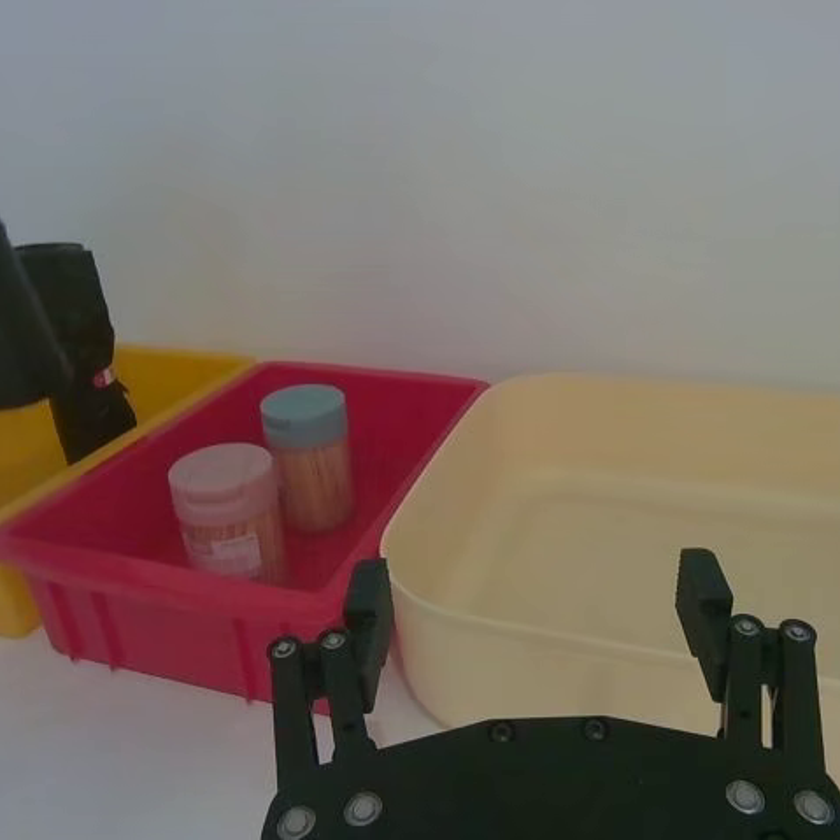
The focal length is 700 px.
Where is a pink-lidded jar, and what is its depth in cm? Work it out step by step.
Location: (223, 484)
Opposite edges: (179, 519), (279, 510)
Apparent size = √((279 − 179)² + (519 − 510)²) = 100 px
True size ≈ 4.6 cm
Depth = focal length × true size / apparent size = 700 × 4.6 / 100 = 32.2 cm
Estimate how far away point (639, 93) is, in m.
0.438
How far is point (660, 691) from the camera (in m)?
0.242
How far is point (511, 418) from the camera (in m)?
0.464
